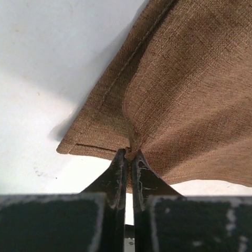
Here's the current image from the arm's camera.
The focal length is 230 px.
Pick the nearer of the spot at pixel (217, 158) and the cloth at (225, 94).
the cloth at (225, 94)
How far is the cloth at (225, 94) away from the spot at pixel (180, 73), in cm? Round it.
about 4 centimeters
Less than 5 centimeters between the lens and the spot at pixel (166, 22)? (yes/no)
no
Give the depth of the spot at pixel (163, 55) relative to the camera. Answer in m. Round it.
about 0.13 meters
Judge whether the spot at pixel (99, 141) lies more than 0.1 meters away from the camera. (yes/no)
yes
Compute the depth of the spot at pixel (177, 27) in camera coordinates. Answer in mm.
about 119 millimeters
